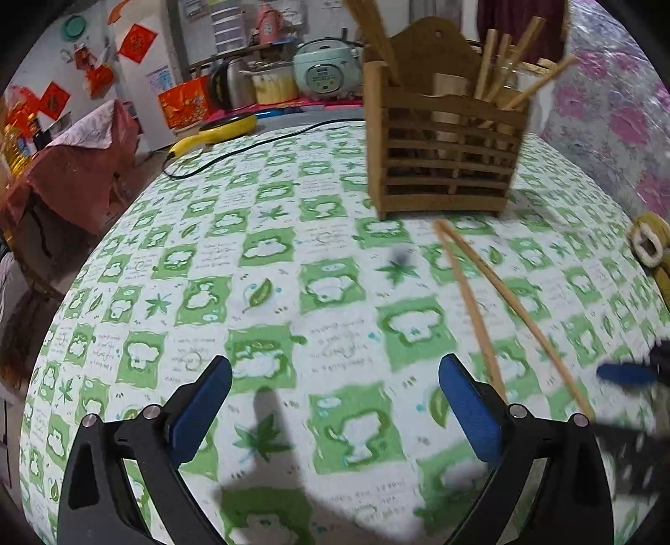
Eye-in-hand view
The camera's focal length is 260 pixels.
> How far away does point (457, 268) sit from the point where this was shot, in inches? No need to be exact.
Roughly 7 inches from the viewpoint.
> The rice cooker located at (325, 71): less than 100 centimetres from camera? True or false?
true
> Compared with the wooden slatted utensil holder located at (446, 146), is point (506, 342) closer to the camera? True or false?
true
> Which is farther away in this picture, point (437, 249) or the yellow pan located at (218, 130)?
The yellow pan located at (218, 130) is further away.
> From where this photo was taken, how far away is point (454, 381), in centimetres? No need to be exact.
Around 9 centimetres.
